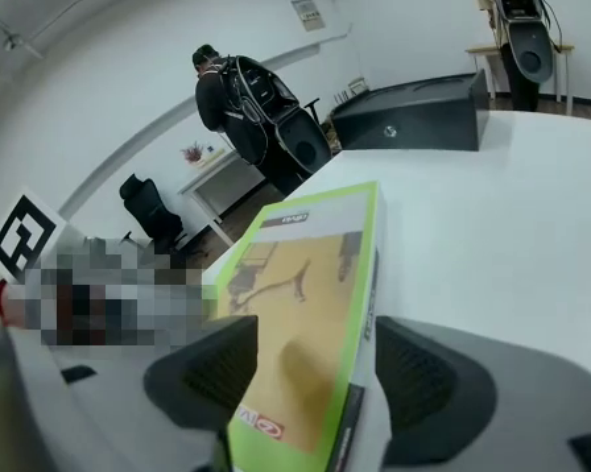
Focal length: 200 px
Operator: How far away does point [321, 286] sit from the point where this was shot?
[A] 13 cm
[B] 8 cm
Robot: [A]
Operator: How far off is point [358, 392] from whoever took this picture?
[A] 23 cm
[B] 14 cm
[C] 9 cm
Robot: [C]
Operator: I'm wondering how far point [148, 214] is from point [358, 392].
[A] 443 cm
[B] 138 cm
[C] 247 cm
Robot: [C]
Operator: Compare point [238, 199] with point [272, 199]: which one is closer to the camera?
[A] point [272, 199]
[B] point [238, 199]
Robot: [A]
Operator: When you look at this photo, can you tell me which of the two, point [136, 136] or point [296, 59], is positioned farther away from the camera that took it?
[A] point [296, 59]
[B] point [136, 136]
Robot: [A]
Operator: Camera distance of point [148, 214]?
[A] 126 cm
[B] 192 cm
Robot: [B]
